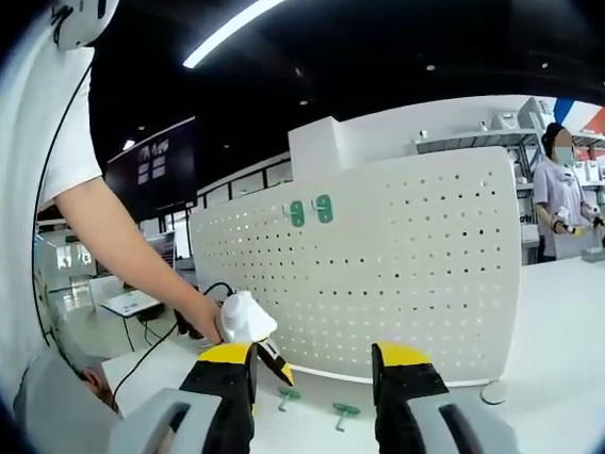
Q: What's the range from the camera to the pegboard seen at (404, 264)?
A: ~295 millimeters
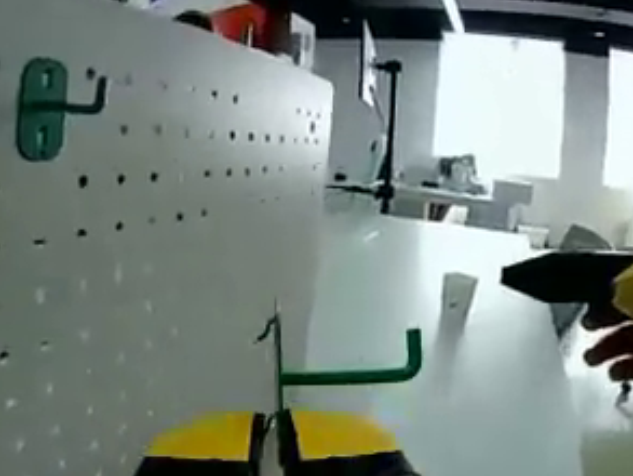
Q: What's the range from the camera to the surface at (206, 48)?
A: ~259 millimeters
